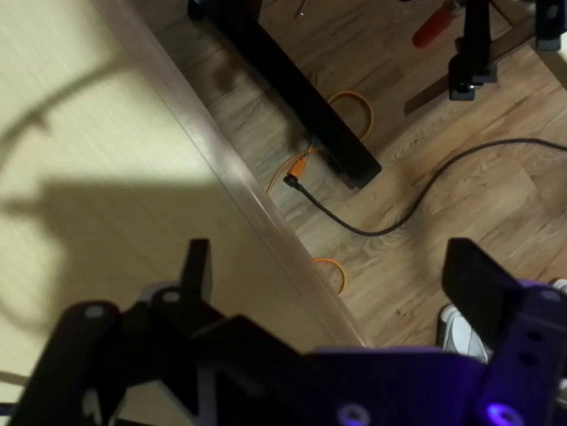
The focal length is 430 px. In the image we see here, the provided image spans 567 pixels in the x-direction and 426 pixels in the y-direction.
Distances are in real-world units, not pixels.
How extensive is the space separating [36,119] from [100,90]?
5.2 cm

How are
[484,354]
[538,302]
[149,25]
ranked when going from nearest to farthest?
[538,302] → [149,25] → [484,354]

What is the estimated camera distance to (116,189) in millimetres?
323

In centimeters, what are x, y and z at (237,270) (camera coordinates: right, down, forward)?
(-3.7, 4.5, 33.8)

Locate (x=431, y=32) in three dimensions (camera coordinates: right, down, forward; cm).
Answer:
(16.0, -19.6, 48.6)

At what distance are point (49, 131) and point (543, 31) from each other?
36.2 cm

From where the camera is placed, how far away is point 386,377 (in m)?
0.09

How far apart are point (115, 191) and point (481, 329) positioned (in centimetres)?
26.8

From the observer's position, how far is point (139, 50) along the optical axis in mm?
327

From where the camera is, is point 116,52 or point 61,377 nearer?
point 61,377

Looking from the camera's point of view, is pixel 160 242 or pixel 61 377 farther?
pixel 160 242

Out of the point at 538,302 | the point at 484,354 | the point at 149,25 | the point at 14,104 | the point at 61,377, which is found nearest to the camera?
the point at 61,377

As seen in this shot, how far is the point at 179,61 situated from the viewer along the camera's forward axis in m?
1.12

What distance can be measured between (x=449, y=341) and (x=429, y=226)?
0.32 meters

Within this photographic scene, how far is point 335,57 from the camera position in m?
1.19

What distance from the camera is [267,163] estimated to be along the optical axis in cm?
115.5

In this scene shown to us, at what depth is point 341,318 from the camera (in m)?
0.35

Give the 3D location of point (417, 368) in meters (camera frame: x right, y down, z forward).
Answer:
(0.028, 0.033, 0.094)

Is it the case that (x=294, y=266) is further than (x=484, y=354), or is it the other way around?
(x=484, y=354)

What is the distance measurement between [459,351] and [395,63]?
80.9 cm

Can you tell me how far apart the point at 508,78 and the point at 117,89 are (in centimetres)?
127.0

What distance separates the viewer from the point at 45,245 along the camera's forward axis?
31.3 cm

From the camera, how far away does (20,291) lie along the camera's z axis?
0.31m
